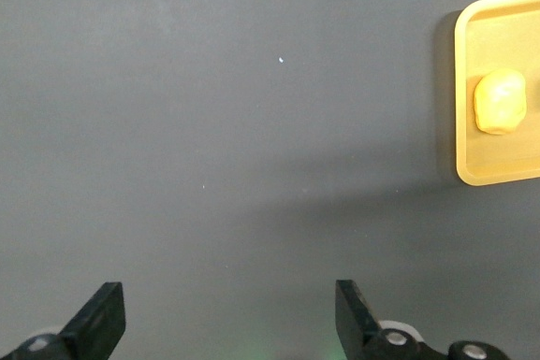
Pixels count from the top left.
<question>The potato @ x=500, y=100: how long?</question>
<answer>approx. 9.1 cm</answer>
<question>Quick one: depth of the potato @ x=500, y=100?</question>
<answer>approx. 50.1 cm</answer>
